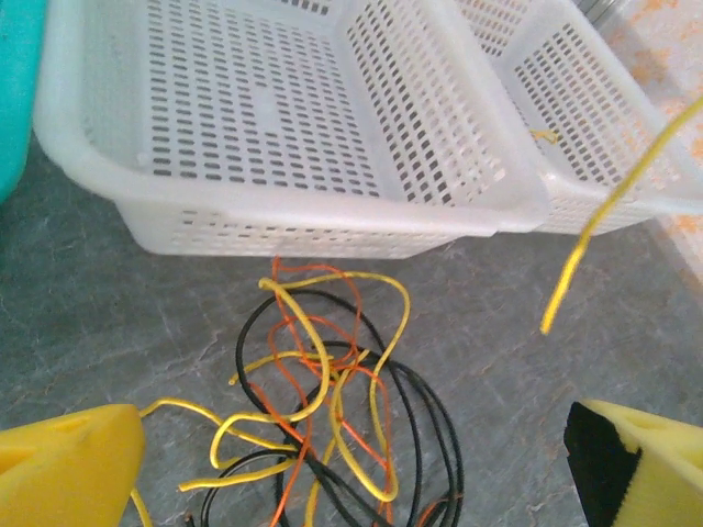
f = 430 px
> left or right to line up w/ the white basket at (x=243, y=126)?
Relative to the gripper, the white basket at (x=243, y=126) is on the left.
> On the wrist camera, does the arm need to shift up or down to be pointed dead at the teal basket at (x=18, y=30)?
The gripper, to aim squarely at the teal basket at (x=18, y=30), must move in the image up.
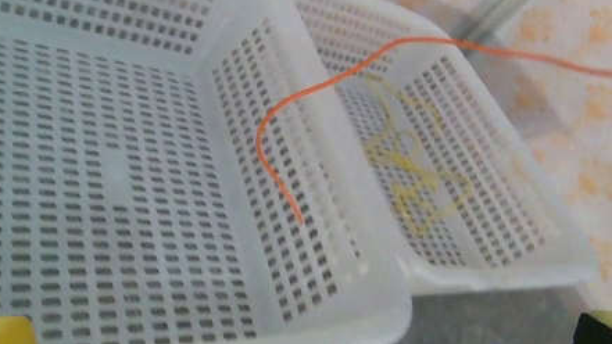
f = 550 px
> left or right to line up w/ the white basket at (x=83, y=190)?
Relative to the gripper, the white basket at (x=83, y=190) is on the left.
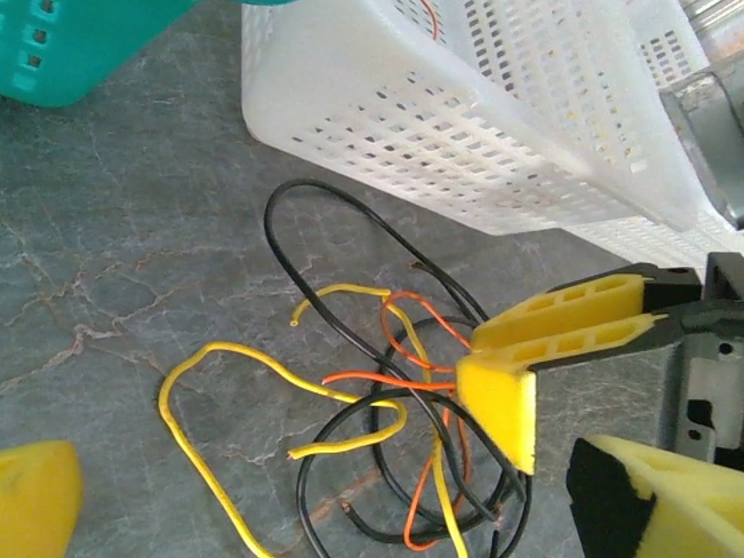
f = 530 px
> left or right to line up w/ the teal basket at (x=30, y=26)?
Relative to the gripper, the teal basket at (x=30, y=26) is on the left.
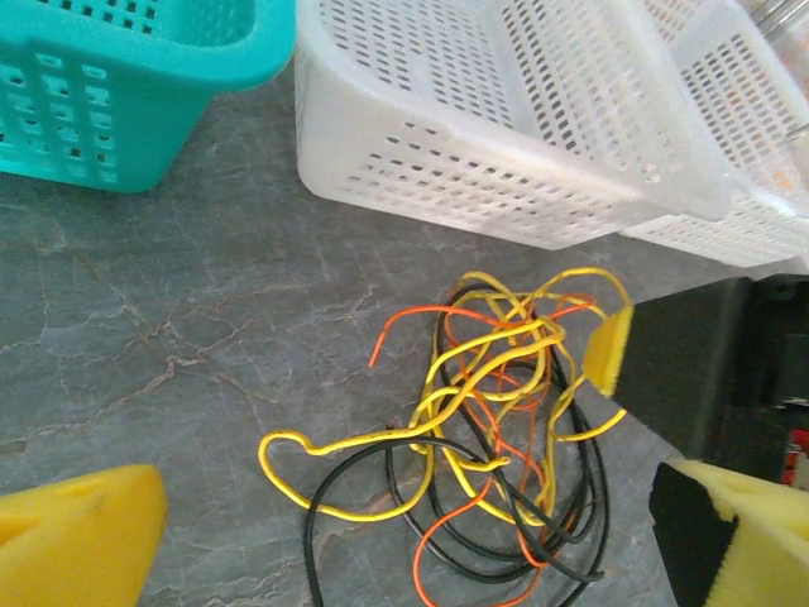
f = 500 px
> left or right to line up w/ the white basket at (x=537, y=123)?
Relative to the gripper, the white basket at (x=537, y=123) is on the right.
